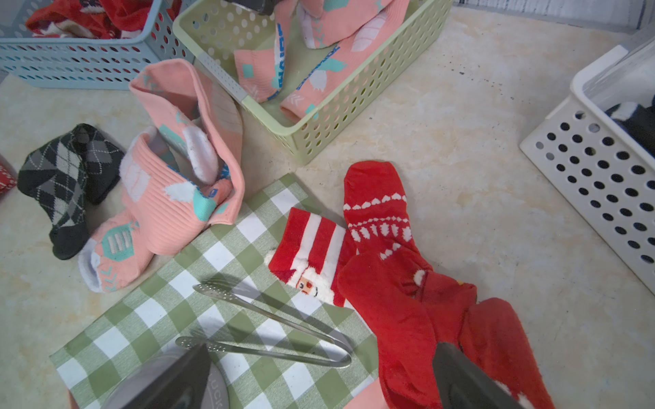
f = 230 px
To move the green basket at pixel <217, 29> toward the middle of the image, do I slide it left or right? right
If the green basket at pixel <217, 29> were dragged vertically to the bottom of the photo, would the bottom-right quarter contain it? no
